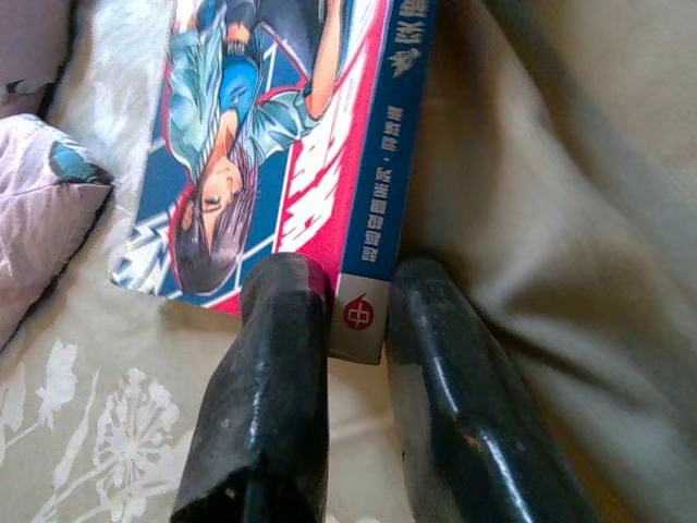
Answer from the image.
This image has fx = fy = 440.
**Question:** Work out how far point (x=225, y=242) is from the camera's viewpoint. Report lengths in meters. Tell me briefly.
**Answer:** Looking through the camera, point (x=225, y=242) is about 0.154 m away.

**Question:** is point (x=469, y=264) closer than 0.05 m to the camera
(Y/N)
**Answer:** N

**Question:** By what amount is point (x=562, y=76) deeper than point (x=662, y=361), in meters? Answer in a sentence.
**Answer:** Along the optical axis, point (x=562, y=76) is offset behind point (x=662, y=361) by 0.021 m.

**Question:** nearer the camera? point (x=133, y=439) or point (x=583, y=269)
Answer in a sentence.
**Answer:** Looking at point (x=133, y=439) and point (x=583, y=269), what sits nearer the lens is point (x=583, y=269).

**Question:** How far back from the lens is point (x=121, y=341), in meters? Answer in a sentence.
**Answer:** From the look of it, point (x=121, y=341) is 0.202 m from the camera.

